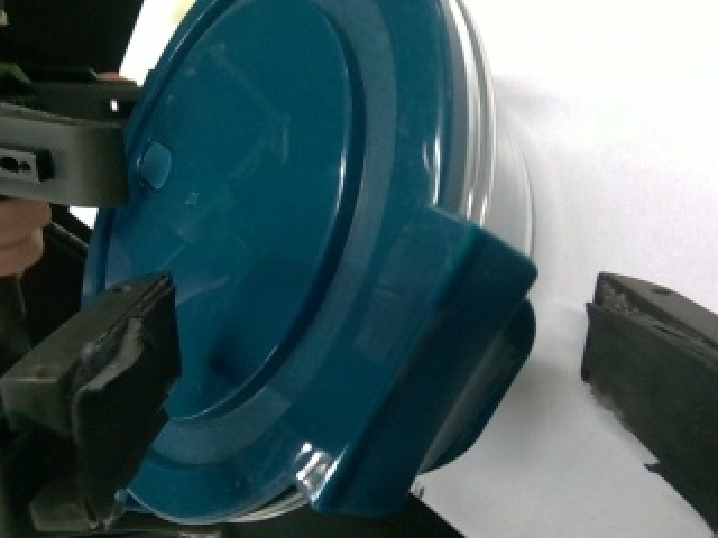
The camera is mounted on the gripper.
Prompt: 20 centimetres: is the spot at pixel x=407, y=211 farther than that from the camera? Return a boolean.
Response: False

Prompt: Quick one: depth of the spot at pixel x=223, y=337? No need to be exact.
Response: Roughly 9 centimetres.

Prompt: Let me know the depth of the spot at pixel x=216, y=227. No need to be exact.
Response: Roughly 12 centimetres.

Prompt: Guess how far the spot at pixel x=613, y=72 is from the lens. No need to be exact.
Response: Roughly 13 centimetres.

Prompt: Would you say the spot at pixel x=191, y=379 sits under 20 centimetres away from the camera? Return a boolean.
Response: True

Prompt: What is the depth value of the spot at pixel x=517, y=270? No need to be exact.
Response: Roughly 7 centimetres.

